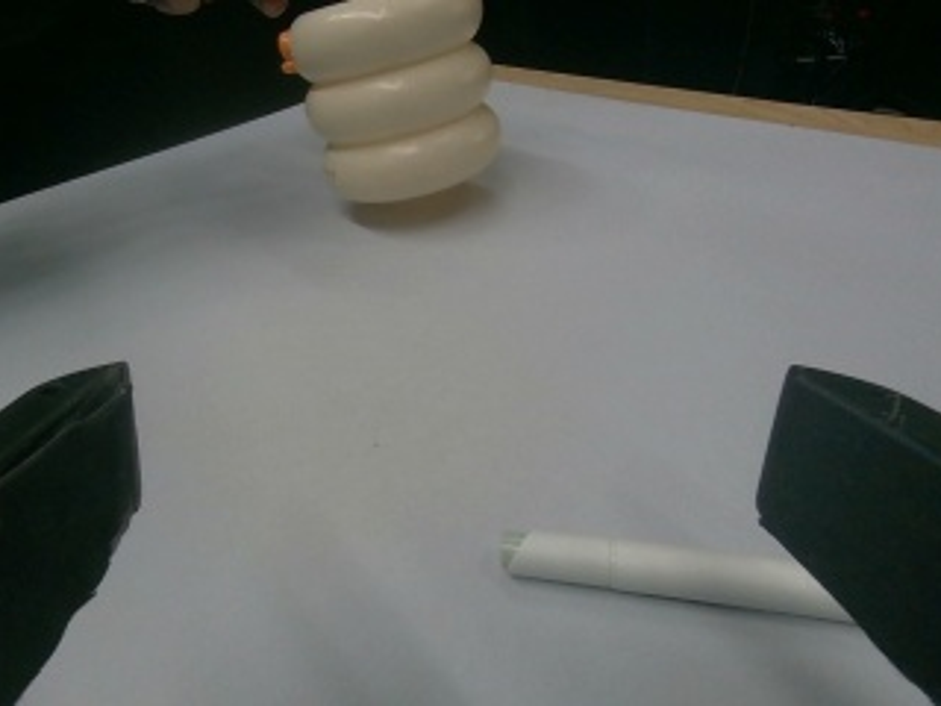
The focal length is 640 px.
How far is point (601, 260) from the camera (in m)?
0.30
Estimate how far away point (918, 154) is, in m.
0.34
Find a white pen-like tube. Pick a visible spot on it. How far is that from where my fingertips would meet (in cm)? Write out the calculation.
Where the fingertips would meet: at (431, 389), depth ≈ 11.2 cm
White pen-like tube: at (636, 566), depth ≈ 16.2 cm
Ahead = object depth − fingertip depth = 16.2 − 11.2 = 5.0 cm
Right of the fingertips ≈ 5.6 cm
Down from the fingertips ≈ 4.8 cm
Distance = √(ahead² + right² + down²) = √(5.0² + 5.6² + 4.8²) = 8.9 cm
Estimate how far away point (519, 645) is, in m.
0.16
